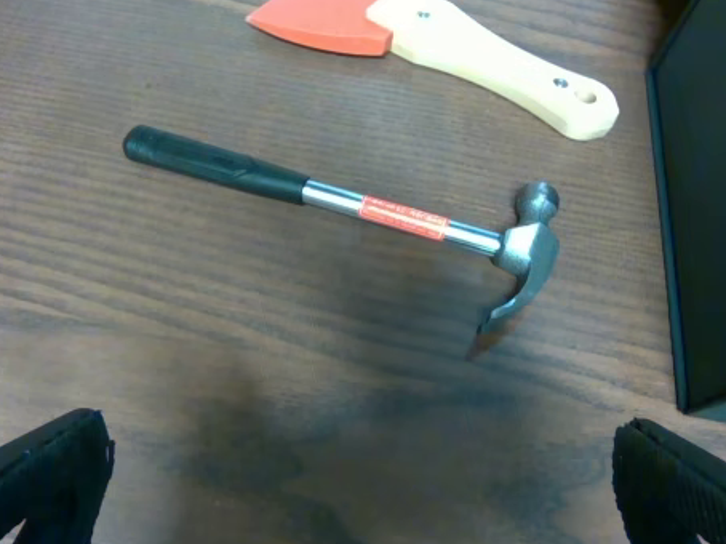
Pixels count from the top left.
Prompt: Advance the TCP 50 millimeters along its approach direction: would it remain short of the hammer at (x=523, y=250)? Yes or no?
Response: Yes.

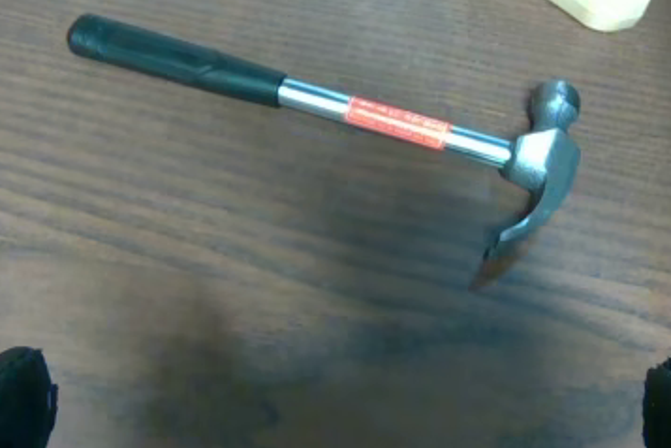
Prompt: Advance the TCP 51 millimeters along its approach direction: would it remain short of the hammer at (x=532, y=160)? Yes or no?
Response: Yes.

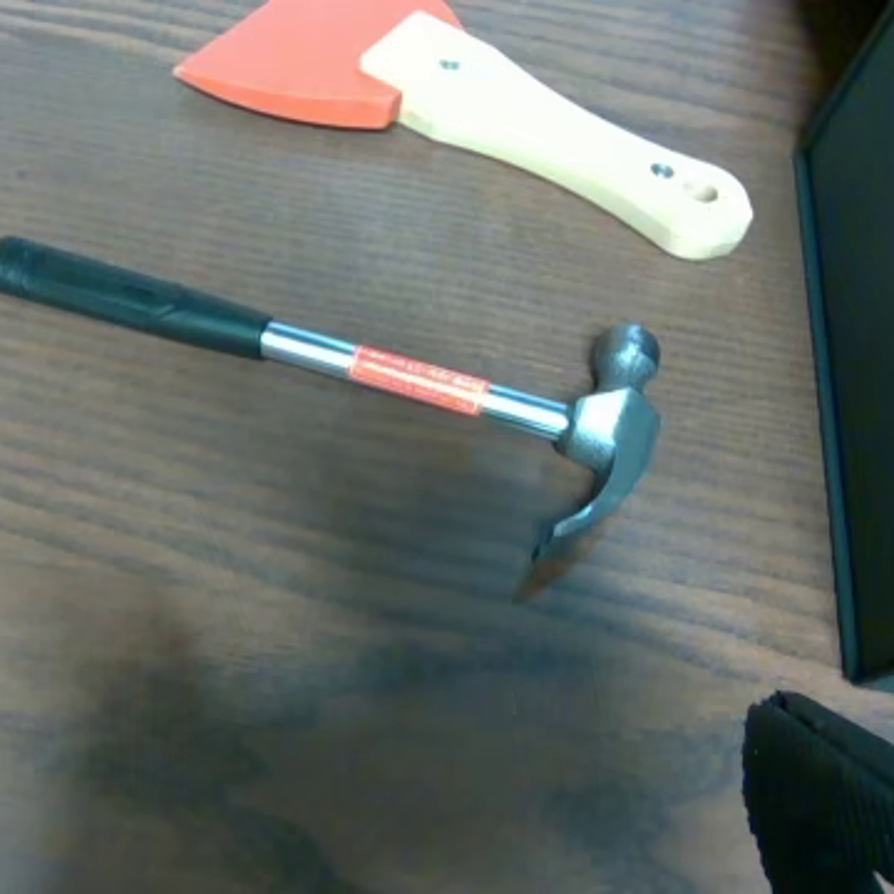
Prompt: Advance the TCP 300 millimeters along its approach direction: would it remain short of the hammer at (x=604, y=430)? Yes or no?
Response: No.

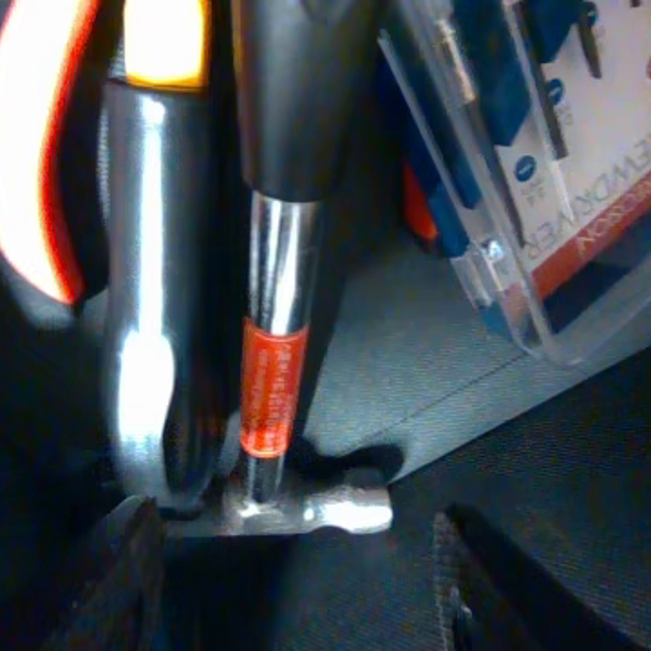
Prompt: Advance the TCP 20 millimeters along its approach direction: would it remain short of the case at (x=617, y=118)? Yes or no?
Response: Yes.

